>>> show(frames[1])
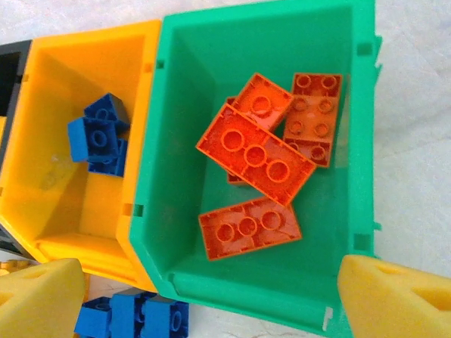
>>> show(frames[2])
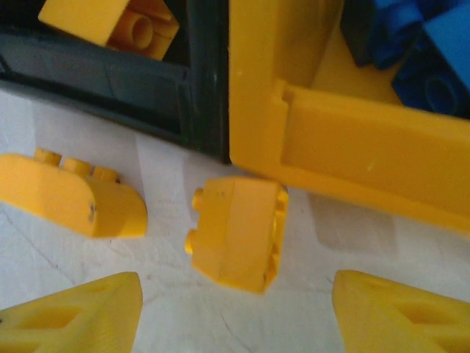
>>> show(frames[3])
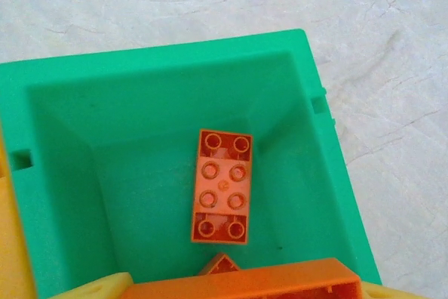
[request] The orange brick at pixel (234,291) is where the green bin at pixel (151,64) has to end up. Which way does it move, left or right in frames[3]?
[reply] right
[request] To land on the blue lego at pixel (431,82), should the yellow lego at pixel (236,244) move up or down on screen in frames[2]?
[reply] up
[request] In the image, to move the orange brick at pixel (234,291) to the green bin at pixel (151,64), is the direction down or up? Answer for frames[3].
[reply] up
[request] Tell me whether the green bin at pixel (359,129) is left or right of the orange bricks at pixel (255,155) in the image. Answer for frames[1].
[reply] right
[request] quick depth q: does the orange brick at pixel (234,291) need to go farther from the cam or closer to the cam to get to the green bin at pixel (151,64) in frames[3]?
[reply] farther
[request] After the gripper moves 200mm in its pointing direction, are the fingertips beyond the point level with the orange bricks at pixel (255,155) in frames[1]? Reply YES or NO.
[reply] YES
